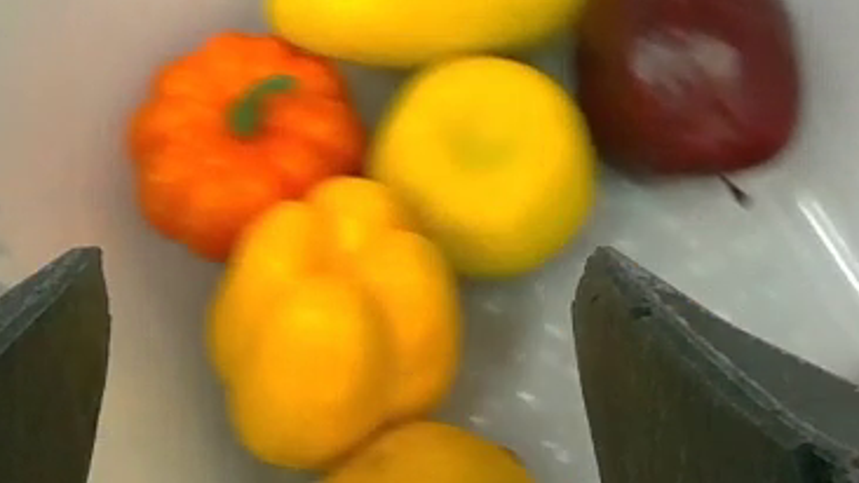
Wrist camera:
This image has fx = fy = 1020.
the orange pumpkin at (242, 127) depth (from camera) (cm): 32.4
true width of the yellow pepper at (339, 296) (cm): 7.0
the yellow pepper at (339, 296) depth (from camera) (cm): 27.4
